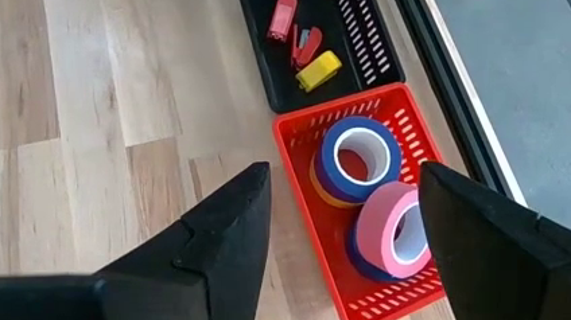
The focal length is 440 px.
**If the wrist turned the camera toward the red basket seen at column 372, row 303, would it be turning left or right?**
Right

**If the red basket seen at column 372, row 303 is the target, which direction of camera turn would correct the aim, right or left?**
Right

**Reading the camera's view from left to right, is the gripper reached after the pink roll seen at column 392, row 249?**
No

